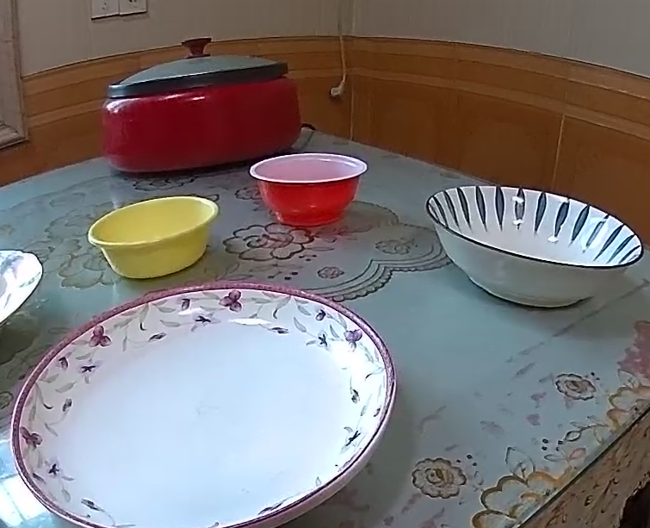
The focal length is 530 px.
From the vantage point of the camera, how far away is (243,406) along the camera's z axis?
0.283 m

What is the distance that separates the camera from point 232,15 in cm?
160.0

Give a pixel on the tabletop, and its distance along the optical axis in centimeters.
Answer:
(473, 347), 34.2 centimeters

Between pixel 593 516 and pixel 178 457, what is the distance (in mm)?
265

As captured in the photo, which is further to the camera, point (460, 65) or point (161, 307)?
point (460, 65)

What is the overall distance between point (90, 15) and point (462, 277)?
1.441 meters

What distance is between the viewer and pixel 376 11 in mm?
1717

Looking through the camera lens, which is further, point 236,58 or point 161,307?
point 236,58

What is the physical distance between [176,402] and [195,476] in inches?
2.38

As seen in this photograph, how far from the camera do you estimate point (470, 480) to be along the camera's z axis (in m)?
0.238

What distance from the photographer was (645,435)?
30.0 centimetres

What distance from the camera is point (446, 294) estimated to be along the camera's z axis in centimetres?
41.2

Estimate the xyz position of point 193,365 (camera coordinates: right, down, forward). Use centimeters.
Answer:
(-8.3, 6.0, 31.9)

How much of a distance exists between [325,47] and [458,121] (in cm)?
59.6

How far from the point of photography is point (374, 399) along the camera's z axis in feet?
0.866

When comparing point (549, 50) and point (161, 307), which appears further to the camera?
point (549, 50)

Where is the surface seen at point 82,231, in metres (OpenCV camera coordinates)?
(-0.283, -0.051, 0.577)

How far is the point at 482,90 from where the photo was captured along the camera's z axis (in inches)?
57.55
